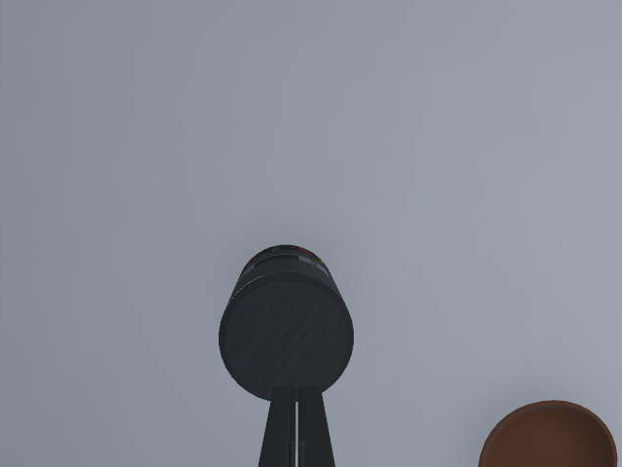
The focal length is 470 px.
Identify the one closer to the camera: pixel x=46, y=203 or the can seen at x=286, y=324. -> The can seen at x=286, y=324.
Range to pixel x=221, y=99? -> Approximately 34.2cm.
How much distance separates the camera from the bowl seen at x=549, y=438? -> Approximately 38.5cm.
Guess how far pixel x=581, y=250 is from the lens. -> Approximately 37.2cm.
